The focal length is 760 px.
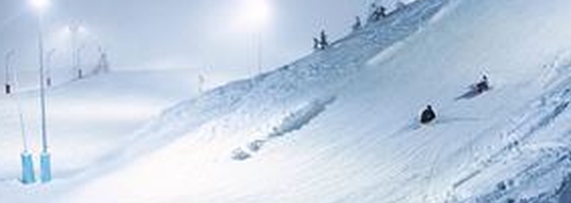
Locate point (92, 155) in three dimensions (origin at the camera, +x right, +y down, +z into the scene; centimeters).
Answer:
(-746, 208, 2949)

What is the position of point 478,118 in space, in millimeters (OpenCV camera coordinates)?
(5028, 446, 19459)

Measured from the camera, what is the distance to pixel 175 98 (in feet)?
158

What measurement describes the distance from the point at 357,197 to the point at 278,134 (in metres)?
7.82

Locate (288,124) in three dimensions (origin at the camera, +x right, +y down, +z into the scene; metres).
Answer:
(0.12, 0.76, 24.73)

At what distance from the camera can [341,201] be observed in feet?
54.9

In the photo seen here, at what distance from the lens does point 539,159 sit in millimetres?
12637

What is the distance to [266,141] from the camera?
77.4 ft

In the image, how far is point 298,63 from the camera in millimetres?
33675

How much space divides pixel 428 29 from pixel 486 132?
13.9 m

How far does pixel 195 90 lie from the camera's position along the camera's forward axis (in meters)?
51.6

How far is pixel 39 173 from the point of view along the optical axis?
25.3 m

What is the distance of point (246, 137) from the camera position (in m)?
24.7

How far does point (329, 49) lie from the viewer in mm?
34631
